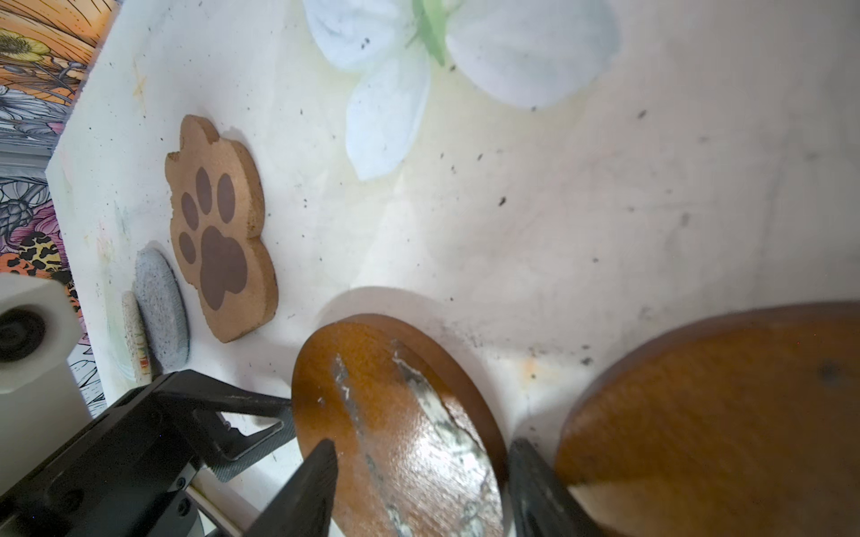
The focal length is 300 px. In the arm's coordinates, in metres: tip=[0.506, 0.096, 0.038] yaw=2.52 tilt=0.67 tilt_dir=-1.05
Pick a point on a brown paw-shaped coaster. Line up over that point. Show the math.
Brown paw-shaped coaster: at (216, 200)
Spot straight below the gripper: (428, 445)
Gap right in the image ~ -0.149 m
Gap up in the image ~ 0.078 m
Image right, in the arm's axes = (cos(yaw), sin(yaw)) = (cos(2.52), sin(2.52)) = (-0.813, 0.582)
Image up, in the arm's axes = (-sin(yaw), cos(yaw)) = (-0.582, -0.813)
Move = gap right * image right + gap up * image up = -0.149 * (-0.813, 0.582) + 0.078 * (-0.582, -0.813) = (0.076, -0.150) m
Target = tip + move = (0.506, 0.096) + (0.076, -0.150) = (0.582, -0.054) m
Length of the move = sqrt(0.076**2 + (-0.150)**2) = 0.168 m
Already lined up (within 0.02 m)? 0.168 >= 0.02, so no
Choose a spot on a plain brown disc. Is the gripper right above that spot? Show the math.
Plain brown disc: at (386, 396)
Spot straight below the gripper: (428, 445)
Gap right in the image ~ -0.018 m
Gap up in the image ~ 0.011 m
Image right, in the arm's axes = (cos(yaw), sin(yaw)) = (cos(2.52), sin(2.52)) = (-0.813, 0.582)
Image up, in the arm's axes = (-sin(yaw), cos(yaw)) = (-0.582, -0.813)
Move = gap right * image right + gap up * image up = -0.018 * (-0.813, 0.582) + 0.011 * (-0.582, -0.813) = (0.008, -0.019) m
Target = tip + move = (0.506, 0.096) + (0.008, -0.019) = (0.514, 0.077) m
Length of the move = sqrt(0.008**2 + (-0.019)**2) = 0.021 m
Lined up (within 0.02 m)? 0.021 >= 0.02, so no
